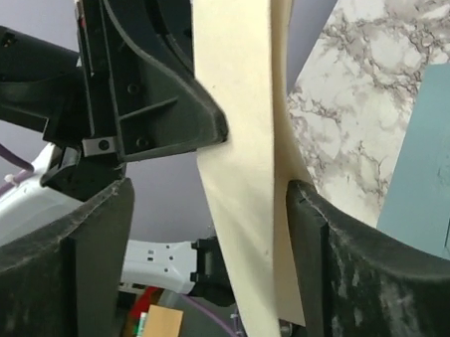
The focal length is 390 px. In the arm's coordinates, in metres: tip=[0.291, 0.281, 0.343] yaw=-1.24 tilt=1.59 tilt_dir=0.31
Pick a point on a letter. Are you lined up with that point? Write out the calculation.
Letter: at (247, 94)
Where the gripper would land if lowered straight down: (245, 199)
Error right in the picture ≈ 0.034 m
Error up in the picture ≈ 0.018 m
Picture right, in the arm's axes = (cos(yaw), sin(yaw)) = (cos(-1.24), sin(-1.24)) = (0.325, -0.946)
Picture up, in the arm's axes = (-sin(yaw), cos(yaw)) = (0.946, 0.325)
Move = error right × picture right + error up × picture up = 0.034 × (0.325, -0.946) + 0.018 × (0.946, 0.325) = (0.028, -0.026) m
Goal = tip + move = (0.291, 0.281) + (0.028, -0.026) = (0.319, 0.255) m
Length of the move = √(0.028² + (-0.026)²) = 0.038 m
Lined up (within 0.02 m)? 0.038 ≥ 0.02, so no
